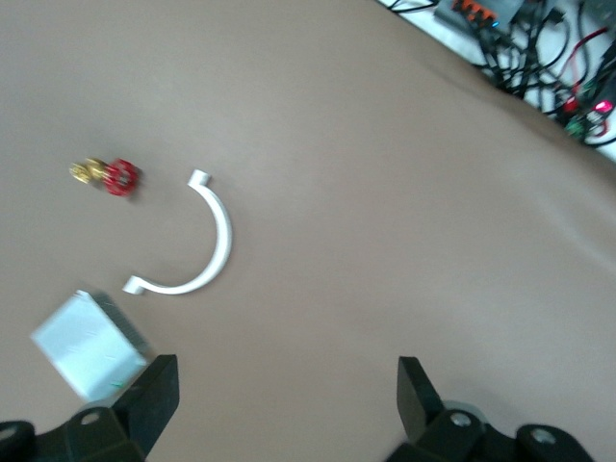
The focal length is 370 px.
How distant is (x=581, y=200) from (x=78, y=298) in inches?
27.41

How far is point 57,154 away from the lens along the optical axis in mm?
540

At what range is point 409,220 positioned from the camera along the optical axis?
514 mm

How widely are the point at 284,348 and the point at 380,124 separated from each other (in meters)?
0.340

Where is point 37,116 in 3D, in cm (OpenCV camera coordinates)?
(-40.2, -17.3, 54.2)

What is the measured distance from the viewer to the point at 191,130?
0.530 metres

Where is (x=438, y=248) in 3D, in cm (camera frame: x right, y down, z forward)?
(17.5, 1.9, 51.2)

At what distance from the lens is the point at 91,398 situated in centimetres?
50.0

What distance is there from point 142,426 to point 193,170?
17.81 inches

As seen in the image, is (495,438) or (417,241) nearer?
(495,438)

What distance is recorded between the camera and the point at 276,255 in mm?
524

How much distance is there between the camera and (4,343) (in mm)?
545

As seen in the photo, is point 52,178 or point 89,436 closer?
point 89,436

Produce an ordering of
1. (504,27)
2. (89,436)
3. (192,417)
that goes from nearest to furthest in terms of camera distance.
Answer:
1. (89,436)
2. (504,27)
3. (192,417)

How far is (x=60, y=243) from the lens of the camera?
1.773 feet

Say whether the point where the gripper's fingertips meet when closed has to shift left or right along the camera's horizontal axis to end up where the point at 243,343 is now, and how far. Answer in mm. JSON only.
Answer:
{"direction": "left", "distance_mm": 84}

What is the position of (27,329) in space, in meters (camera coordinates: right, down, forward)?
(-0.417, 0.139, 0.543)

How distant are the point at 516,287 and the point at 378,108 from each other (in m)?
0.310

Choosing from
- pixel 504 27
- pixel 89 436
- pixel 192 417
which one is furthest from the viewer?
pixel 192 417

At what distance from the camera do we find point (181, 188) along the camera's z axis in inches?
20.92

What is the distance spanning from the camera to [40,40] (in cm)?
54.1

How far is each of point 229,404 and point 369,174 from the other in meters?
0.380

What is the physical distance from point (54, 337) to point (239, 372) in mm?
255

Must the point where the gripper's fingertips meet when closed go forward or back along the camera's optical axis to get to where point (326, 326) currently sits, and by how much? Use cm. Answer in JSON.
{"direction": "forward", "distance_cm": 35.6}

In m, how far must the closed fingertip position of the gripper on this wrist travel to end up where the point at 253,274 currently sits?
0.368

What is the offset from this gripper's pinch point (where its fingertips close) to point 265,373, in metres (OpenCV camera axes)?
(-0.054, 0.134, 0.361)

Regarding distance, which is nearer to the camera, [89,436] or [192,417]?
[89,436]
